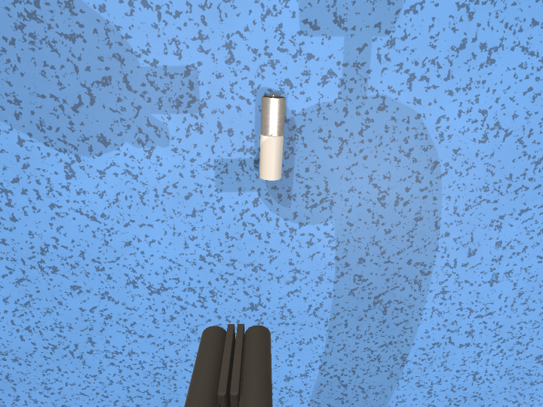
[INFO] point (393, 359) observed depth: 28.8 cm
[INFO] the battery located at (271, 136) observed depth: 18.9 cm
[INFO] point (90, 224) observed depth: 22.2 cm
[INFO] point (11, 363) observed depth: 26.9 cm
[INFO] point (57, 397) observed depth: 28.7 cm
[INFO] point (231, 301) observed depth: 25.4 cm
